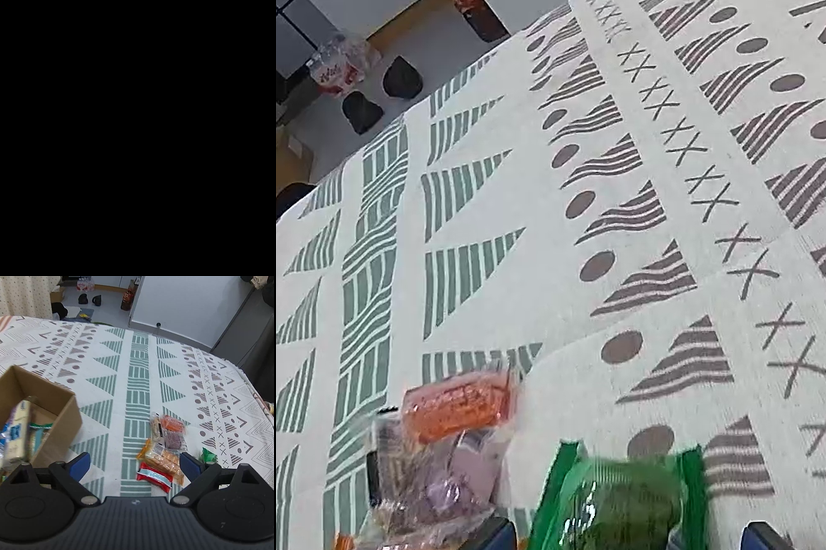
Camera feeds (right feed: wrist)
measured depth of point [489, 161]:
0.399 m
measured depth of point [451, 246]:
0.364 m
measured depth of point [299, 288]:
0.482 m
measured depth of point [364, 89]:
2.274 m
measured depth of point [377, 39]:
2.505 m
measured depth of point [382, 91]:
2.127 m
